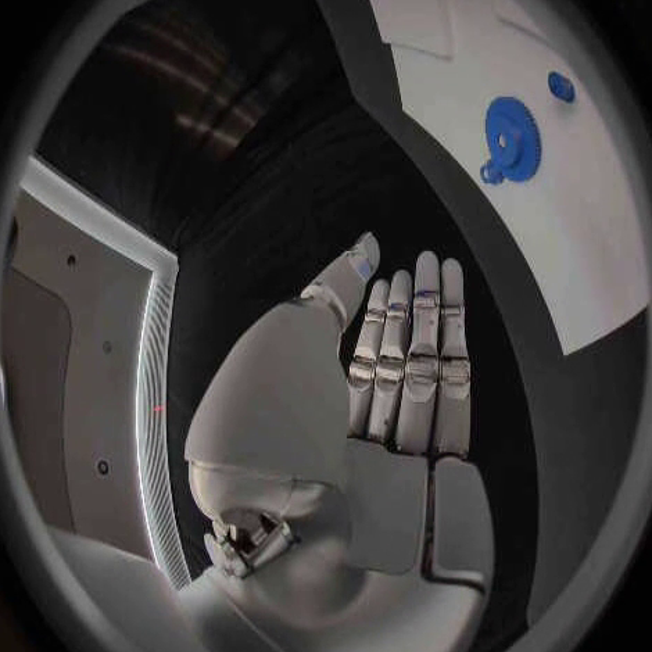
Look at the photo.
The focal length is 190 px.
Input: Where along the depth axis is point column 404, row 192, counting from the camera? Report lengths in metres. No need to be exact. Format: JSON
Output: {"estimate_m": 0.63}
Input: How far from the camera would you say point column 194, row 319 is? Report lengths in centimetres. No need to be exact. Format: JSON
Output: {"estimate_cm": 111}
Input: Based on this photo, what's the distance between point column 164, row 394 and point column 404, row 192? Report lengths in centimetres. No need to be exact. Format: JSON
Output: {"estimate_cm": 190}
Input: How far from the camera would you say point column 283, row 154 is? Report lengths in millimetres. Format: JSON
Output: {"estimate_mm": 990}
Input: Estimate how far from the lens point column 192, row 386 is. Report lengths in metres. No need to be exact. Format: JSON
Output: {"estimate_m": 1.02}
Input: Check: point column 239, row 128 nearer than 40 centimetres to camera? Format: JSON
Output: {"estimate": false}
